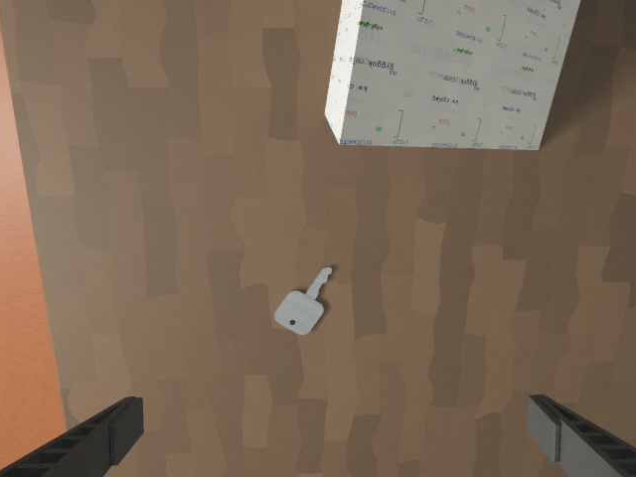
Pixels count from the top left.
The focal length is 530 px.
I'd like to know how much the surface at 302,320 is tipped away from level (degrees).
0°
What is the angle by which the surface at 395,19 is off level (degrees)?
41°
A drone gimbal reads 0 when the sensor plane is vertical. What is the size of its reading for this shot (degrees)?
71°
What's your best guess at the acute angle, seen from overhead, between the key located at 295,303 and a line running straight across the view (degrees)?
57°
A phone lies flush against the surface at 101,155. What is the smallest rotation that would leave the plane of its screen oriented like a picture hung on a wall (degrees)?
90°
